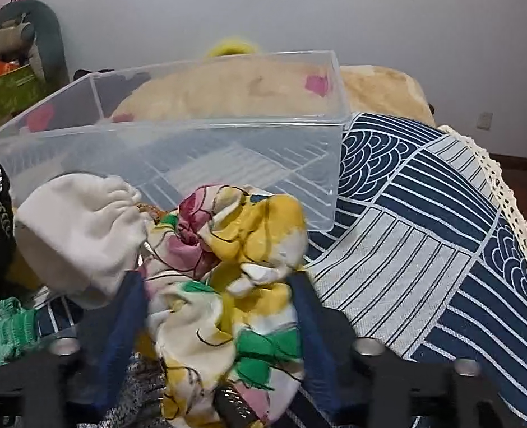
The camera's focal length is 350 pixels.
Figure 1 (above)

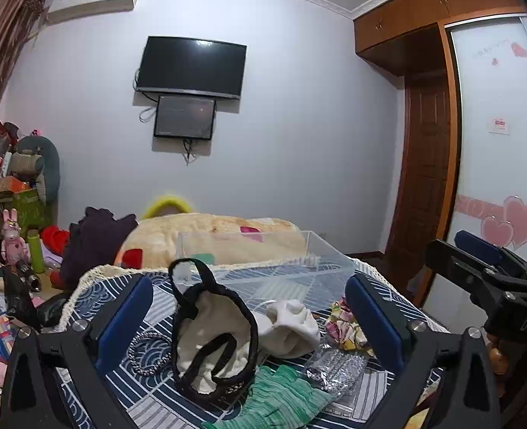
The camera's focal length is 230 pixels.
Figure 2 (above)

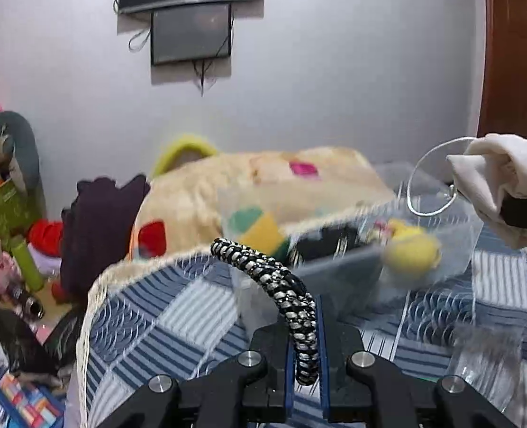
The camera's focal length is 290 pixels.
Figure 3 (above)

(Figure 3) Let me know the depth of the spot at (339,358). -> 7.5cm.
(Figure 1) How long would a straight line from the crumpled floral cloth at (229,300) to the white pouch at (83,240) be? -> 7.9cm.
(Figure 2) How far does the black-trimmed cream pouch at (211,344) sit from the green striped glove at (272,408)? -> 8.8cm.
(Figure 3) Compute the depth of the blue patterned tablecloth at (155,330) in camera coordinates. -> 25.8cm.
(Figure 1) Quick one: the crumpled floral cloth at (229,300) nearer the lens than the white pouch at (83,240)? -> Yes.
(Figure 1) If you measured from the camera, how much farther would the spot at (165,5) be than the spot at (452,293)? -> 116.9cm.
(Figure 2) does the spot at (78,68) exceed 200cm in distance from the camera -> No.
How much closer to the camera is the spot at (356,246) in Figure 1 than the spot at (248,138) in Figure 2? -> 141.8cm.
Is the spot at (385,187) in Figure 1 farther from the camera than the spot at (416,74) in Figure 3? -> No.
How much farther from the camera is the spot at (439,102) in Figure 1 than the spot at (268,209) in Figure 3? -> 110.7cm.
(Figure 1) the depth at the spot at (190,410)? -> 8.9cm.
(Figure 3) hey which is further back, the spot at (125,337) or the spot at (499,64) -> The spot at (499,64).
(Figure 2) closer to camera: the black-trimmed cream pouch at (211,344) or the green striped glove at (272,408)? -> The green striped glove.
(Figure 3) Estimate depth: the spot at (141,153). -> 144.3cm.
